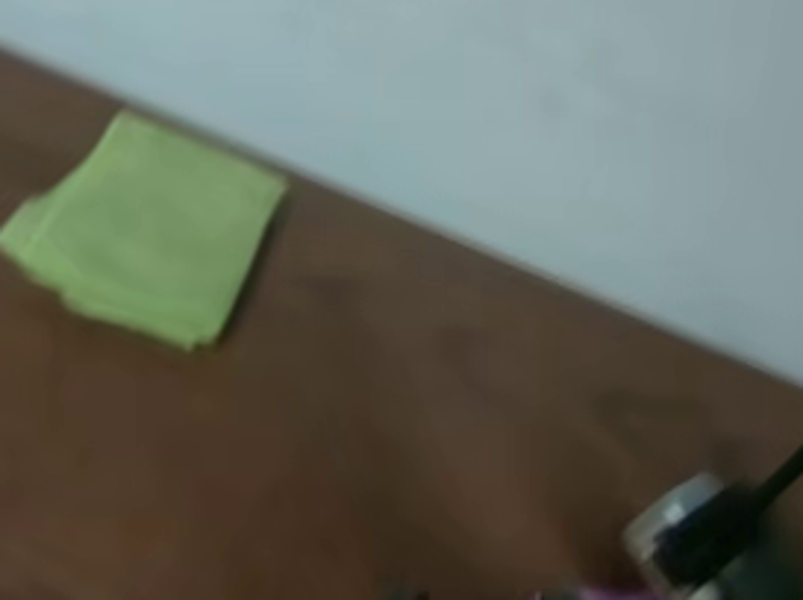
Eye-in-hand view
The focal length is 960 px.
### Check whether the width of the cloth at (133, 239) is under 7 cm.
nope

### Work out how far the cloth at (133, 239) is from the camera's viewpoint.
~21.8 in

